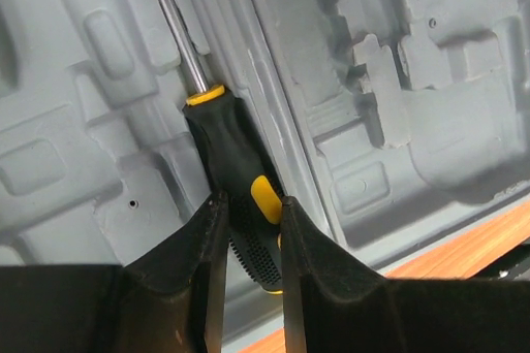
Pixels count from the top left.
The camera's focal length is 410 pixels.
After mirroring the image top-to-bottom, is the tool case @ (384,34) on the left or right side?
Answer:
Right
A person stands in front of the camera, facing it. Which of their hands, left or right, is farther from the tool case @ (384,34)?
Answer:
Right
